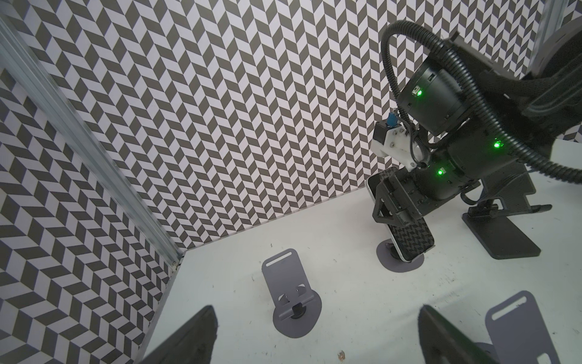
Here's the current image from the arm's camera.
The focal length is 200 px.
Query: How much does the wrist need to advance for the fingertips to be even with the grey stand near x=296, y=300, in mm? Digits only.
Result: 156
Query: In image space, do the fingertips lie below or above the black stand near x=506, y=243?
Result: Below.
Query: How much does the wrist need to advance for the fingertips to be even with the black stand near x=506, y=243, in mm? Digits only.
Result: 212
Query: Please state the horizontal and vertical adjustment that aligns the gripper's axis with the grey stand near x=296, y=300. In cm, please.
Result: left 2.1; down 19.7
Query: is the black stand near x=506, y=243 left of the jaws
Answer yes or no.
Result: No.
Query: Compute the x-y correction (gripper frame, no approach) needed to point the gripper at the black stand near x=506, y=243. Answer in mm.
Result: right 335; down 135
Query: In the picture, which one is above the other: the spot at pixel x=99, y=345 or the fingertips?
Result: The fingertips.
